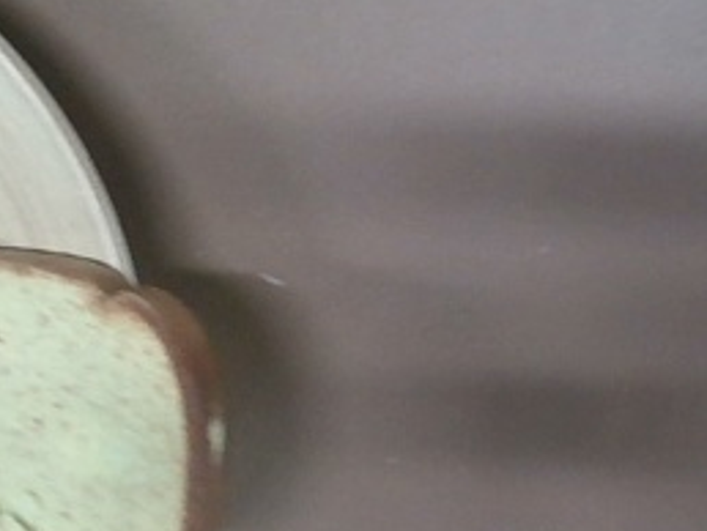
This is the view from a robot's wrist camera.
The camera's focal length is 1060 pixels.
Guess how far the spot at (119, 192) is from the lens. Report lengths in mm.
Somewhere near 399 mm.
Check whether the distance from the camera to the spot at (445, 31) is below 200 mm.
no
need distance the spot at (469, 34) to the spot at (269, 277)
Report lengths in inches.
Estimated: 4.4 in.
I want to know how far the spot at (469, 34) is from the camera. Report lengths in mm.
About 349 mm.
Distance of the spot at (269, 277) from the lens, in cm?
It's roughly 38.8 cm from the lens.
